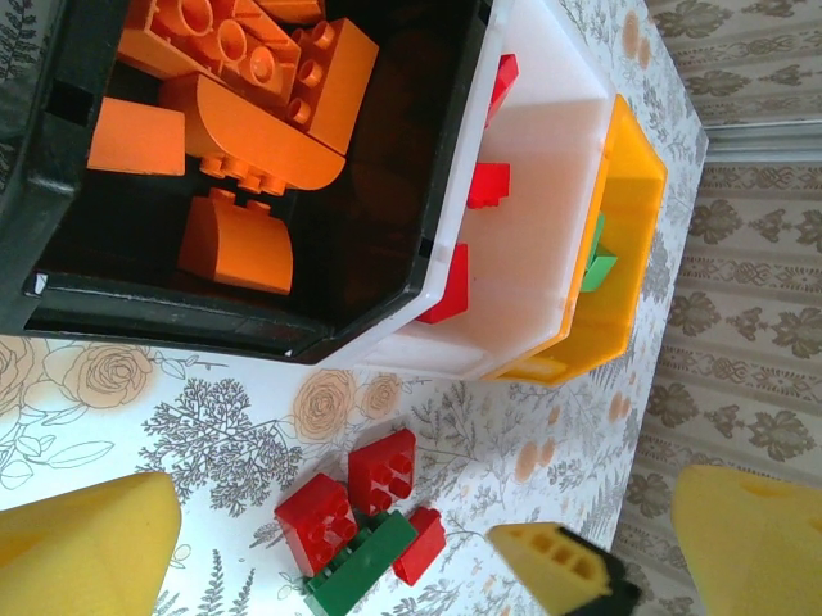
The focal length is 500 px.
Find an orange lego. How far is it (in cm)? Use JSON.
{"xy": [238, 247], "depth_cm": 17.7}
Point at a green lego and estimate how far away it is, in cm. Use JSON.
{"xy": [383, 538], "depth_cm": 27.8}
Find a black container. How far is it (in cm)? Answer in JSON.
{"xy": [90, 238], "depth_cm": 16.9}
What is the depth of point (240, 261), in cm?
17.7
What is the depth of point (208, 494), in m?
0.221
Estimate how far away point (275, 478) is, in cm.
24.7
